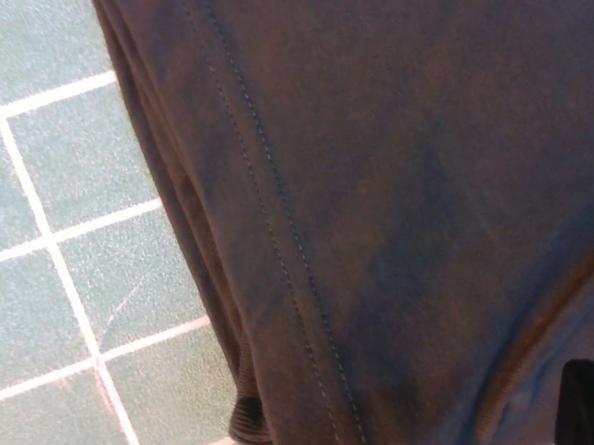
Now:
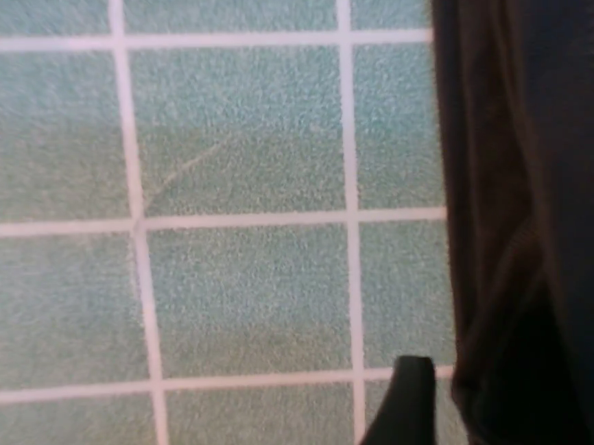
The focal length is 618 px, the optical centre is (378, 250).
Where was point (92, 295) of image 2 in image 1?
[80, 420]
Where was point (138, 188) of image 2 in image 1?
[91, 334]
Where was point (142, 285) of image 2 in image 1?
[113, 402]
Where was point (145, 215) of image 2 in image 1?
[101, 352]
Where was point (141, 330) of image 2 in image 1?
[122, 435]
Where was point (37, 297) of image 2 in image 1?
[41, 434]
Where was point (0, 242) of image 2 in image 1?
[5, 403]
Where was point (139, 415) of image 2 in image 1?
out of view
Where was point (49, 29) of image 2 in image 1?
[1, 247]
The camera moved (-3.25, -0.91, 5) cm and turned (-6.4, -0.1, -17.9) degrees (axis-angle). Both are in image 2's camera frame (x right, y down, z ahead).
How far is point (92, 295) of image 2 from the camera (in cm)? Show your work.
Same point in image 1: (80, 420)
Lens distortion: small
Without the rotation = (80, 420) rotated by (6.4, 0.1, 17.9) degrees = (59, 252)
Shift in y = 252 - 295 = -43 px
Pixels from centre = 252 - 250 = 2 px
Depth = (focal length * move down - pixels from centre * move ahead) / shift = (618 * (-0.91) - 2 * 5) / (-43) = (-562.38 - 10) / (-43) = -572.38 / (-43) = 13.3 cm
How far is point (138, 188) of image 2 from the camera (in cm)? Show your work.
Same point in image 1: (91, 334)
Lens distortion: small
Without the rotation = (91, 334) rotated by (6.4, 0.1, 17.9) degrees = (91, 174)
Shift in x = 91 - 138 = -47 px
Pixels from centre = 91 - 378 = -287 px
Depth = (focal length * move right - pixels from centre * move ahead) / shift = (618 * (-3.25) - (-287) * 5) / (-47) = (-2008.5 - (-1435)) / (-47) = -573.5 / (-47) = 12.2 cm
